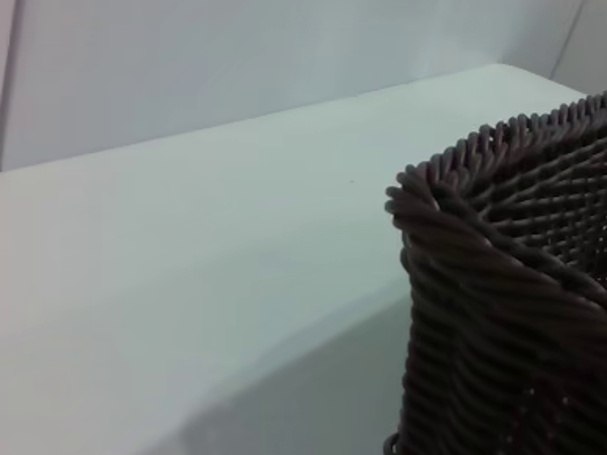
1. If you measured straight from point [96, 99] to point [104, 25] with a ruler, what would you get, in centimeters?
About 4.1 centimetres.
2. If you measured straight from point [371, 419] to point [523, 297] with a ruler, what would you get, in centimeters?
About 15.1 centimetres.
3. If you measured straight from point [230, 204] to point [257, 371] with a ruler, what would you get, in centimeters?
About 15.0 centimetres.
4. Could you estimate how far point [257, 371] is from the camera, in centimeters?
The depth is 39.7 centimetres.
